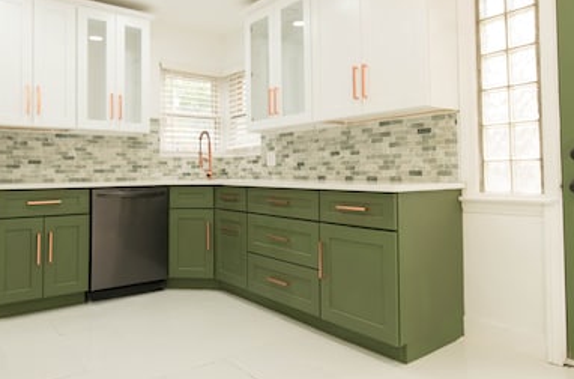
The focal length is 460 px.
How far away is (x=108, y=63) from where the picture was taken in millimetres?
3842

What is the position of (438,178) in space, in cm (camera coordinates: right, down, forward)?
(94, -8, 291)

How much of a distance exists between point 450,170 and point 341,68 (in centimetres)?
96

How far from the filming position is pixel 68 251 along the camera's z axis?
3.36 m

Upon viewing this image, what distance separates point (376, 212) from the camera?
2485 mm

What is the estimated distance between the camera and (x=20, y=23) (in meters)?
3.38

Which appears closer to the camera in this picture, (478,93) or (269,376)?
(269,376)

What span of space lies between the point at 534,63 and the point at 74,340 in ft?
10.0

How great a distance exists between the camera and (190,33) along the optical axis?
15.5 feet

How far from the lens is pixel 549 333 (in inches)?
96.7

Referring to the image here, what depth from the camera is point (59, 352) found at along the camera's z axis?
8.42 feet

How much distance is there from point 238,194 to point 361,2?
5.43 ft

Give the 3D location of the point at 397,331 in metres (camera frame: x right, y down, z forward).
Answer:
(0.55, 0.71, 2.39)

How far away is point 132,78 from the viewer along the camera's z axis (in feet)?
13.1

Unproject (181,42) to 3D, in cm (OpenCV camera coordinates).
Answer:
(-111, -153, 467)

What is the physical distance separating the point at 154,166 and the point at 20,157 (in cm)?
117

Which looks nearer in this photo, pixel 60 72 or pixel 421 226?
pixel 421 226

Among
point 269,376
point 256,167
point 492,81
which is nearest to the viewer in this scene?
point 269,376

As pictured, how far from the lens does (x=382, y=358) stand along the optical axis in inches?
98.9

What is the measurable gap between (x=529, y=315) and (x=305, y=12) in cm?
239

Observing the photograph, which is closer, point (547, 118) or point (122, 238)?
point (547, 118)

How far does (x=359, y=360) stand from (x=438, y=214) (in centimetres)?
90

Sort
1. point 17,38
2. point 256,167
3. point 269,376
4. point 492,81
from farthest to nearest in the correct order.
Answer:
point 256,167 > point 17,38 > point 492,81 > point 269,376
